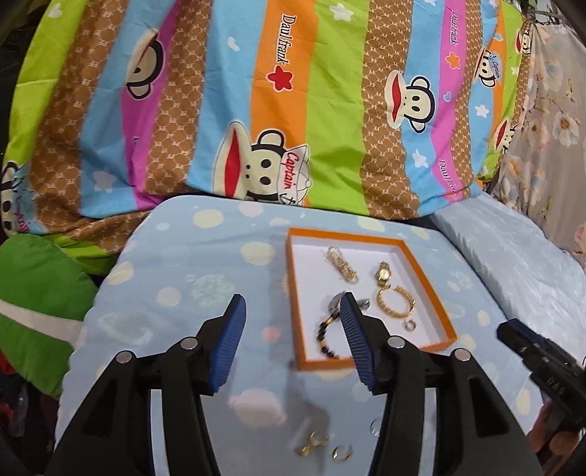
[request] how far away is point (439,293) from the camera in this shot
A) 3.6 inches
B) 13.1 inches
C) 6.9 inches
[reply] B
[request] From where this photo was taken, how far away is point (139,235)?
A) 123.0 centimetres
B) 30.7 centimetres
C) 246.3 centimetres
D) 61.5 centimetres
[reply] B
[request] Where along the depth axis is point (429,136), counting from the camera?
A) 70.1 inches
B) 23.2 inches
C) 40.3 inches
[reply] B
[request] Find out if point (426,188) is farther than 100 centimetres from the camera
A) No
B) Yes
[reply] A
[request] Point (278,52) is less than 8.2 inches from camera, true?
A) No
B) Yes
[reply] A
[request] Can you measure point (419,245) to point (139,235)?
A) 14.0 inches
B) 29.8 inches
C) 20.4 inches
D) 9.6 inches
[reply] C
